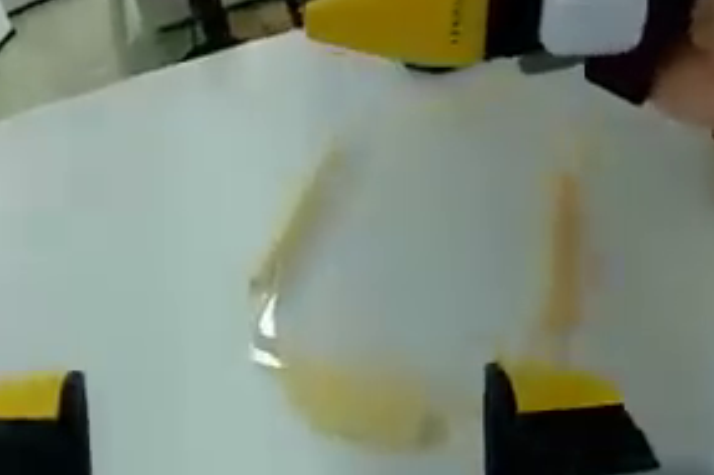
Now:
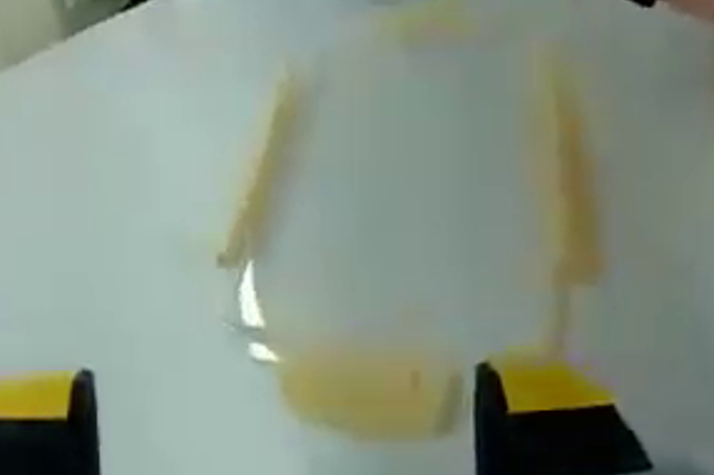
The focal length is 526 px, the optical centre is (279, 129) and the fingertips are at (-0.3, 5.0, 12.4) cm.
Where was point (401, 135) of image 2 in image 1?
[422, 197]
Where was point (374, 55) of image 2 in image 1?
[409, 128]
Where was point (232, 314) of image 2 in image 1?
[252, 333]
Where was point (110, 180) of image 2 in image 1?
[158, 208]
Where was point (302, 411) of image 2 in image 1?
[315, 423]
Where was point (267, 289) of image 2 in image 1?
[289, 318]
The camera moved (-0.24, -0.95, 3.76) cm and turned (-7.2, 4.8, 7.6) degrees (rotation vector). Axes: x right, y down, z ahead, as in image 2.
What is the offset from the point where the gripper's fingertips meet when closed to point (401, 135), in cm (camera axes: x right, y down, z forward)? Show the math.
Match in image 1: (422, 197)
Lens distortion: too large to triangulate
Depth ~ 26.1 cm
Right of the camera = (x - centre x) * depth / focal length = (401 - 279) * 26.1 / 526 = 6.1 cm
Down from the camera = (y - centre y) * depth / focal length = (135 - 129) * 26.1 / 526 = 0.3 cm
From the fingertips = (right, down, depth) - fingertips = (6.1, 0.3, 26.1) - (-0.3, 5.0, 12.4) = (6.4, -4.7, 13.7) cm
Between the fingers? no
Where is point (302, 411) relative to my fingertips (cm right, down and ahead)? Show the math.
Match in image 1: (315, 423)
Lens distortion: noticeable, but triangulation still works here
With the camera's turn undone = (315, 423) rotated by (7.2, -4.8, -7.6) degrees = (302, 337)
Shift in y = 337 - 411 = -74 px
Pixels from centre = 337 - 129 = 208 px
Depth = (focal length * move down - pixels from centre * move ahead) / shift = (526 * (-0.95) - 208 * 3.76) / (-74) = (-499.7 - 782.08) / (-74) = -1281.78 / (-74) = 17.3 cm
Right of the camera ~ 0.8 cm
Down from the camera ~ 10.3 cm
From the fingertips = (right, down, depth) - fingertips = (0.8, 10.3, 17.3) - (-0.3, 5.0, 12.4) = (1.1, 5.3, 4.9) cm
Between the fingers? no
